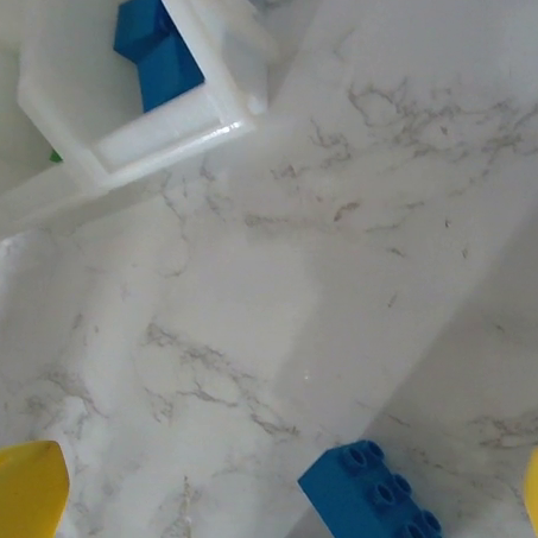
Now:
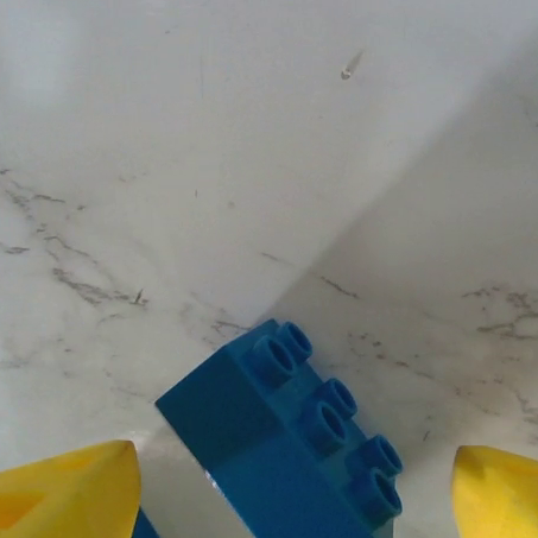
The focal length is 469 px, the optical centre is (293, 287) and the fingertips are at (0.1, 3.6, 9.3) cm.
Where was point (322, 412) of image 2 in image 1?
[378, 487]
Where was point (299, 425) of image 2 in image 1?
[366, 495]
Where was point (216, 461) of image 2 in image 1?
[331, 521]
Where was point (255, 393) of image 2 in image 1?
[343, 477]
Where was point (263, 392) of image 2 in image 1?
[347, 477]
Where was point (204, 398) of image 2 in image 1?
[320, 479]
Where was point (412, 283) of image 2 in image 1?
[438, 416]
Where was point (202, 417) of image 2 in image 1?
[319, 489]
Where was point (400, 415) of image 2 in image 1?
[441, 499]
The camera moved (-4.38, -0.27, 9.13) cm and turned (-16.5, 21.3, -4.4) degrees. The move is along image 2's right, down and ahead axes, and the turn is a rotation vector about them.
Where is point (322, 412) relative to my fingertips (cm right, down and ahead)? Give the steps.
Same point in image 1: (378, 487)
Lens distortion: small
Without the rotation = (378, 487) rotated by (16.5, -21.3, 4.4) degrees = (191, 340)
Disparity in x = 191 - 322 = -131 px
Pixels from centre = 191 - 293 = -102 px
Depth = (focal length * move right - pixels from centre * move ahead) / disparity = (469 * (-4.38) - (-102) * 9.13) / (-131) = (-2054.22 - (-931.26)) / (-131) = -1122.96 / (-131) = 8.6 cm
Right of the camera = (x - centre x) * depth / focal length = (322 - 293) * 8.6 / 469 = 0.5 cm
Down from the camera = (y - centre y) * depth / focal length = (412 - 287) * 8.6 / 469 = 2.3 cm
Offset = (right, down, depth) - fingertips = (0.5, 2.3, 8.6) - (0.1, 3.6, 9.3) = (0.4, -1.3, -0.7) cm
Is that point where the fingertips would close? maybe
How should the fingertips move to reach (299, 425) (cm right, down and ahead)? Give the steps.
Same point in image 1: (366, 495)
Lens distortion: small
Without the rotation = (366, 495) rotated by (16.5, -21.3, 4.4) degrees = (179, 347)
Disparity in x = 179 - 299 = -120 px
Pixels from centre = 179 - 293 = -114 px
Depth = (focal length * move right - pixels from centre * move ahead) / disparity = (469 * (-4.38) - (-114) * 9.13) / (-120) = (-2054.22 - (-1040.82)) / (-120) = -1013.4 / (-120) = 8.4 cm
Right of the camera = (x - centre x) * depth / focal length = (299 - 293) * 8.4 / 469 = 0.1 cm
Down from the camera = (y - centre y) * depth / focal length = (425 - 287) * 8.4 / 469 = 2.5 cm
Offset = (right, down, depth) - fingertips = (0.1, 2.5, 8.4) - (0.1, 3.6, 9.3) = (0.0, -1.1, -0.9) cm
Is that point where the fingertips would close? maybe
